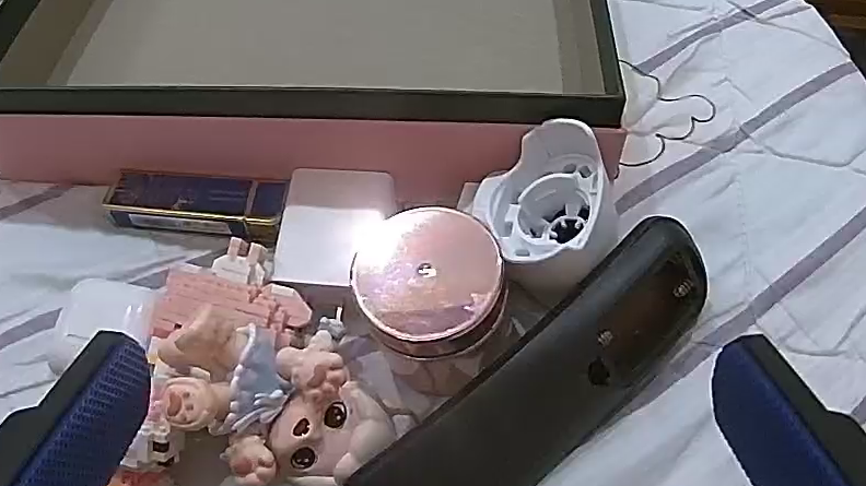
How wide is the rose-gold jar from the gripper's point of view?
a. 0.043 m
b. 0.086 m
a

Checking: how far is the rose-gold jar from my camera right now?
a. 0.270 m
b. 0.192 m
b

